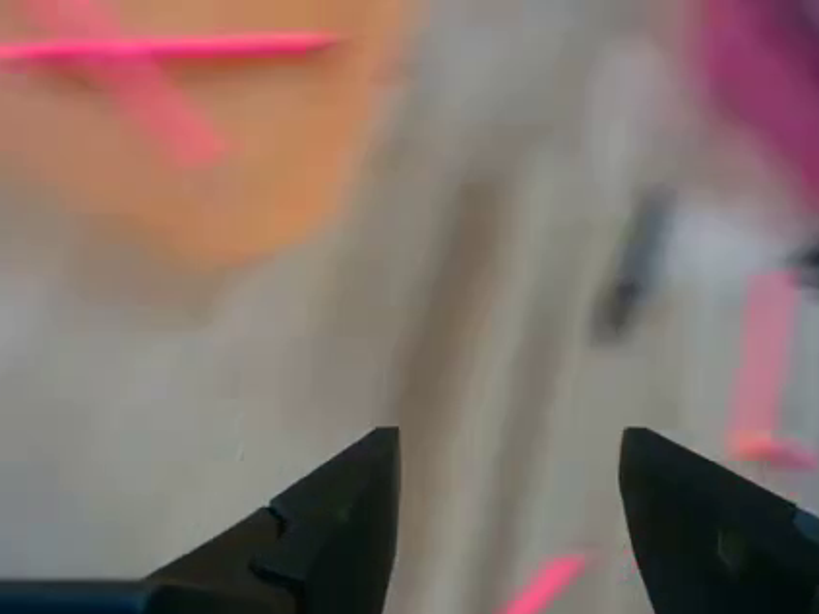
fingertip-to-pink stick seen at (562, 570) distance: 0.233 meters
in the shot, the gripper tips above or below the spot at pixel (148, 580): above
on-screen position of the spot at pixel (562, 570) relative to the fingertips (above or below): below
